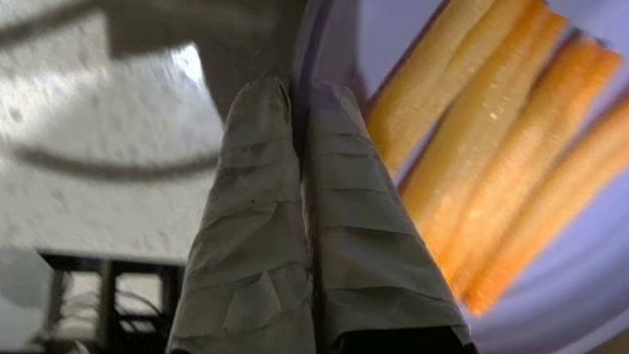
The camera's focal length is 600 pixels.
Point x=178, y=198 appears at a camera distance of 20.2 centimeters.
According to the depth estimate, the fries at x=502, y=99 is 18.8 centimeters from the camera.
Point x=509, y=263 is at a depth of 21.4 centimeters.
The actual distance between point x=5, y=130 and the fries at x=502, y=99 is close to 14.9 centimeters.
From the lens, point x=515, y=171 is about 20.1 centimeters away.
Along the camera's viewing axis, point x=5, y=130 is 17.0 centimeters out.
